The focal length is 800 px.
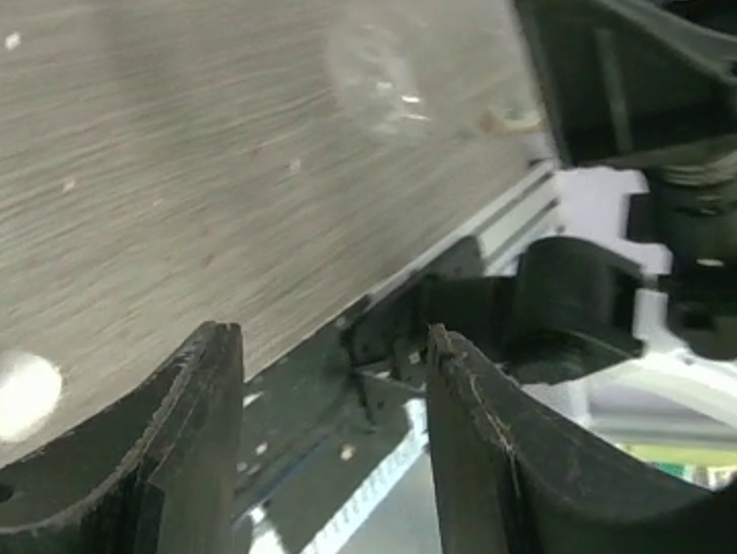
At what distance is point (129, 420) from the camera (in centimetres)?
9.6

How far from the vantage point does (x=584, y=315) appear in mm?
482

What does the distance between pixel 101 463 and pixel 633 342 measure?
44.7 cm

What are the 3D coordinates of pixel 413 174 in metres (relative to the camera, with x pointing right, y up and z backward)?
(0.033, 0.075, -0.587)

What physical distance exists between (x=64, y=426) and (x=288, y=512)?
159mm

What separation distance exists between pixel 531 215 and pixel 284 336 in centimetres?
39.2

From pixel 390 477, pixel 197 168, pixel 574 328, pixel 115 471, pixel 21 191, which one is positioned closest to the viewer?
pixel 115 471

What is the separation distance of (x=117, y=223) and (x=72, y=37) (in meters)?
0.083

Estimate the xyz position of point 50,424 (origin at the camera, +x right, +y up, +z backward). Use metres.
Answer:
(-0.130, -0.060, -0.327)

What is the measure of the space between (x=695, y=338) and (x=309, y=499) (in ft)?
0.751

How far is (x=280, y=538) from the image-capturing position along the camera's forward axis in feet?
1.455

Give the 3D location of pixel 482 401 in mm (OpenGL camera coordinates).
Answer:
(15, -16, -103)

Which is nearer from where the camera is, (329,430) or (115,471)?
(115,471)

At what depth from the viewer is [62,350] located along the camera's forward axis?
33.2cm

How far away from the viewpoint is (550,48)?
0.258m

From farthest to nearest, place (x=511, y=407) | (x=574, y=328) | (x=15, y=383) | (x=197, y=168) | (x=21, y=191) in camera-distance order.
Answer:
(x=574, y=328)
(x=197, y=168)
(x=21, y=191)
(x=15, y=383)
(x=511, y=407)

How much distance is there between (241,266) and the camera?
0.427 m

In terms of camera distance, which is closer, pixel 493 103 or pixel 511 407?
pixel 511 407

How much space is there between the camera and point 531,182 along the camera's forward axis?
78.0cm

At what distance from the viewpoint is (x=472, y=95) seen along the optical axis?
30.3 cm

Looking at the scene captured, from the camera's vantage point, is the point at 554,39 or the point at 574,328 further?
the point at 574,328

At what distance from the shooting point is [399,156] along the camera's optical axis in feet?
1.874

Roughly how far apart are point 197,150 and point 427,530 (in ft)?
1.072
